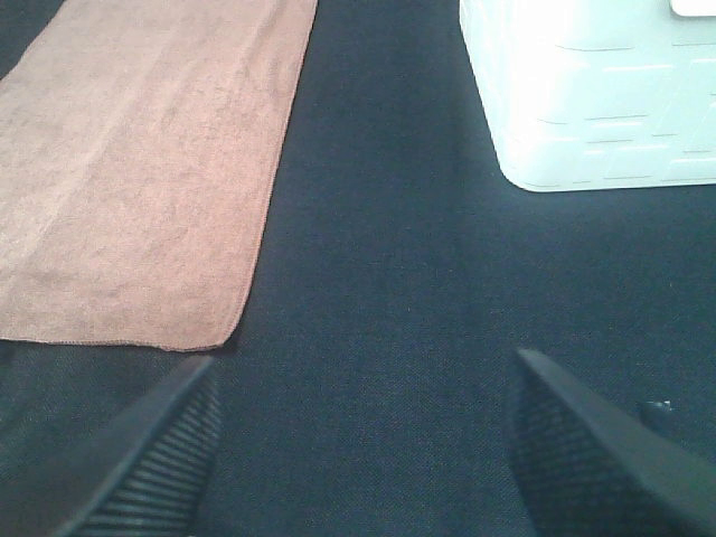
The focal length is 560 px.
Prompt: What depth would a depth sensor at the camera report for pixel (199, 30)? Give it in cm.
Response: roughly 64.9 cm

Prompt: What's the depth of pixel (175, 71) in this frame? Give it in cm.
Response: roughly 60.1 cm

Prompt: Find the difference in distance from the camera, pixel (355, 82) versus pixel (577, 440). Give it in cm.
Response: roughly 48.9 cm

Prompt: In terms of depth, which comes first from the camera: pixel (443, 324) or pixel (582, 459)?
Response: pixel (582, 459)

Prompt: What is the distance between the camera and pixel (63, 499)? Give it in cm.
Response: roughly 6.8 cm

